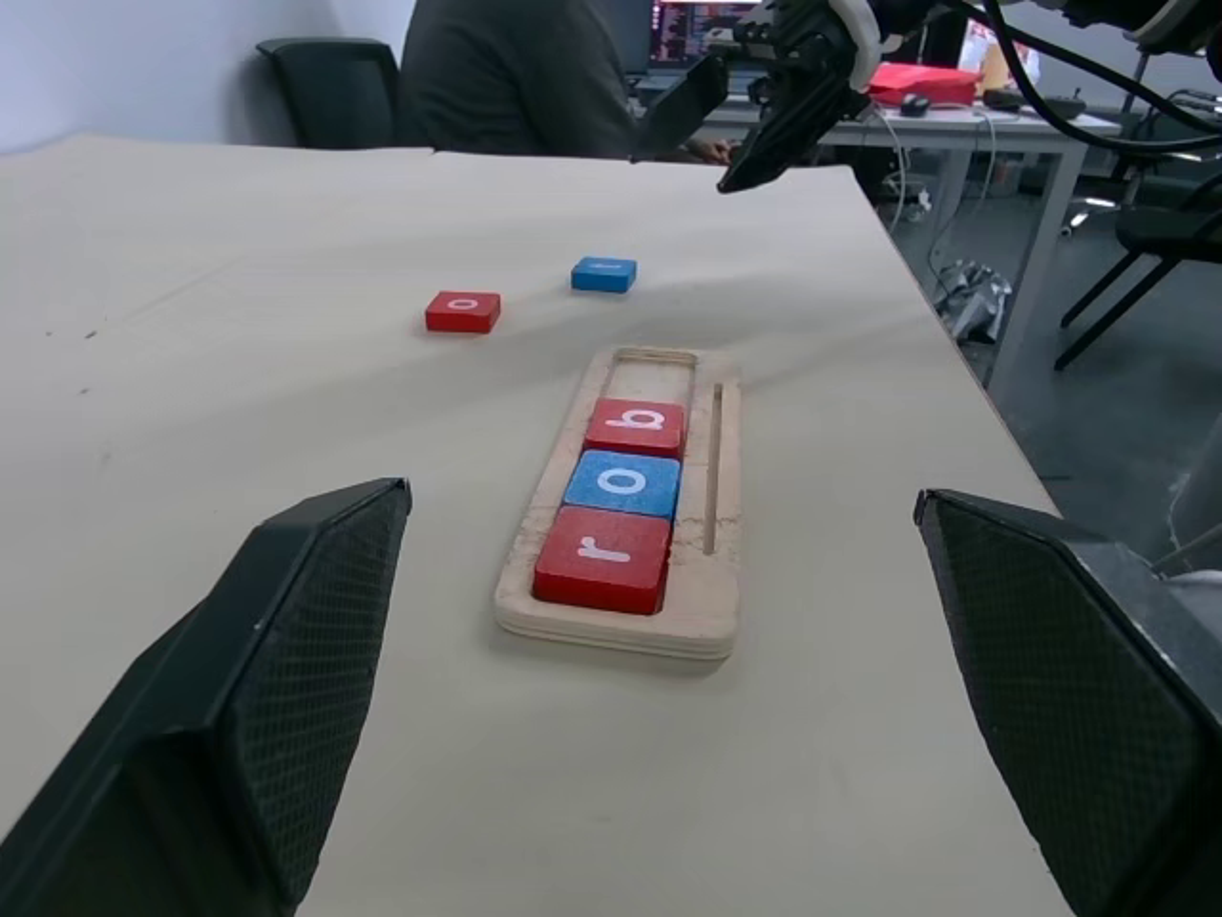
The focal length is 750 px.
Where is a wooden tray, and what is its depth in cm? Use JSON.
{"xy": [694, 625], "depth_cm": 17.0}
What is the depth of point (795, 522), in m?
0.224
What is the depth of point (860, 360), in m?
0.322
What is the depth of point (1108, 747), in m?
0.065
